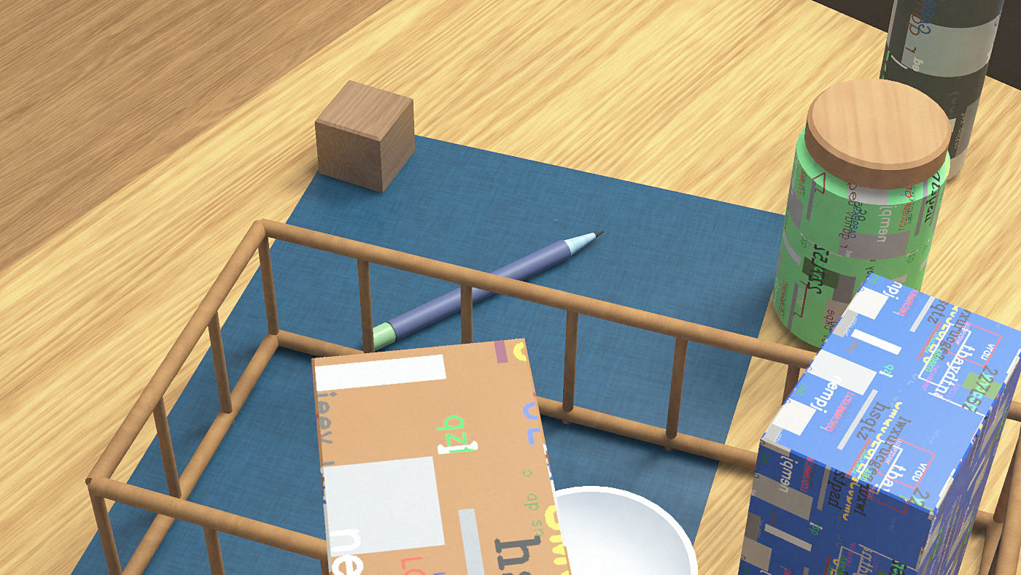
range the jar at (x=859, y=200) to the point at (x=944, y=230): 156 mm
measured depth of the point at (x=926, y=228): 814 mm
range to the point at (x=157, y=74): 2158 mm
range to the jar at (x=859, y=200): 792 mm
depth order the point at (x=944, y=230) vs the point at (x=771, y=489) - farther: The point at (x=944, y=230)
